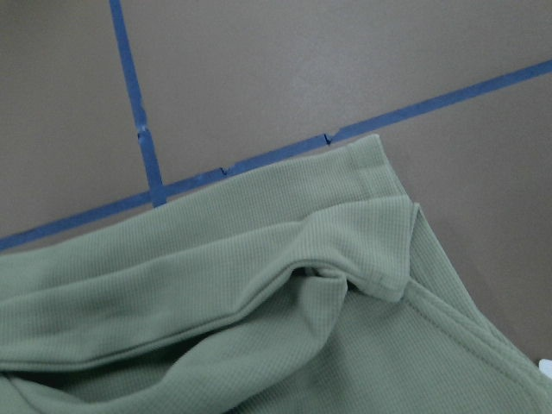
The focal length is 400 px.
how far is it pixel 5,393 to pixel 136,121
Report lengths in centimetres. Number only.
19.5
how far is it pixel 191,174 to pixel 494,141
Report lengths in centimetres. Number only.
21.0
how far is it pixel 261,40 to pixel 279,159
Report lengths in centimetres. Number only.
11.9
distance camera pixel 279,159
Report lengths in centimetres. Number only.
27.9
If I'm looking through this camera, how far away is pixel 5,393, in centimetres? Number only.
22.1
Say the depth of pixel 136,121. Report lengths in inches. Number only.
12.1
